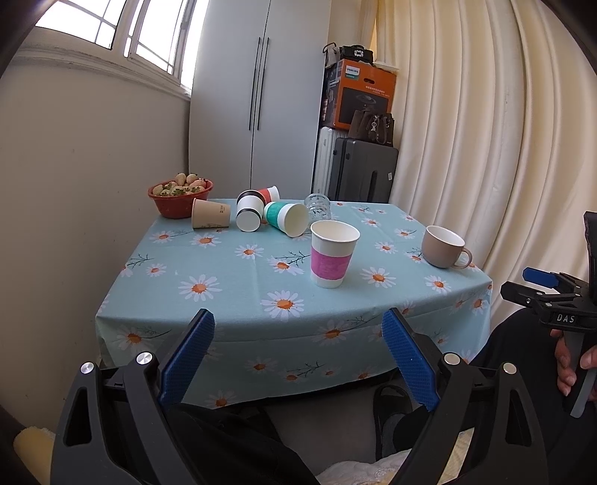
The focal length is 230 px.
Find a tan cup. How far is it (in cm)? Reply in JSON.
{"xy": [210, 213], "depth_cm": 46.9}
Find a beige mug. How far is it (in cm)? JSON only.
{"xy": [444, 247], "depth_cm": 41.0}
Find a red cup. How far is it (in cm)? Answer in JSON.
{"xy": [269, 193], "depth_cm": 57.2}
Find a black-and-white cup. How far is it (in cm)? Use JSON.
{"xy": [249, 211], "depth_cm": 47.5}
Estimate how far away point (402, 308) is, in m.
0.342
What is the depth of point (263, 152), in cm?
164.3
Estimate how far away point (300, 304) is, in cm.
31.9
